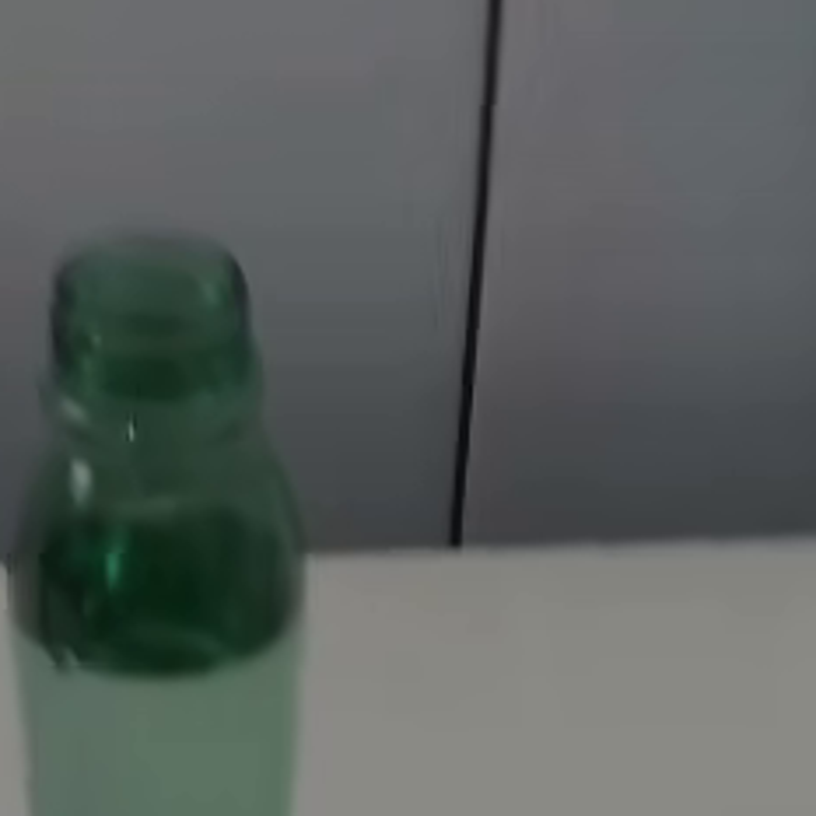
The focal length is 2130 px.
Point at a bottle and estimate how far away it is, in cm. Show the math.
Pixel: (162, 558)
Edges: (22, 693), (295, 693)
Size in the image = 295 - 22 = 273 px
True size ~ 6.0 cm
Depth = focal length * true size / size in the image = 2130 * 6.0 / 273 = 46.8 cm
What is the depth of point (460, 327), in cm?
82.8
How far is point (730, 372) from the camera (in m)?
0.841
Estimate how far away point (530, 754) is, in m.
0.675
